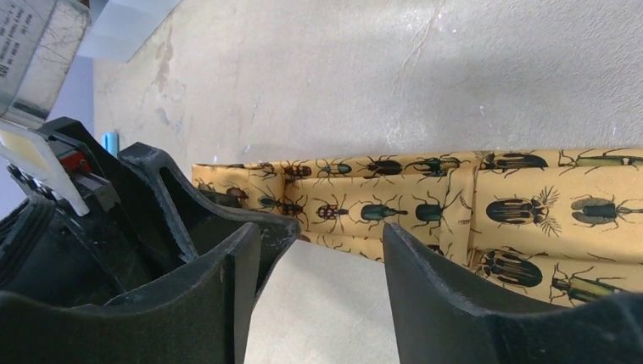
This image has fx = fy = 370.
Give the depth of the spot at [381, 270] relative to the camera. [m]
0.218 metres, roughly.
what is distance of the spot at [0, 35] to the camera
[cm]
Approximately 10.6 centimetres.
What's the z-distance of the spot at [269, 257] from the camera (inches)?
8.1 inches, roughly.
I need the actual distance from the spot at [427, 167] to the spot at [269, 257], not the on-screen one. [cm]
Roughly 9.8 centimetres in a straight line.
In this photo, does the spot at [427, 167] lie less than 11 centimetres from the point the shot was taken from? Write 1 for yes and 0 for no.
0
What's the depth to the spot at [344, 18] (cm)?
Close to 22.9 centimetres.
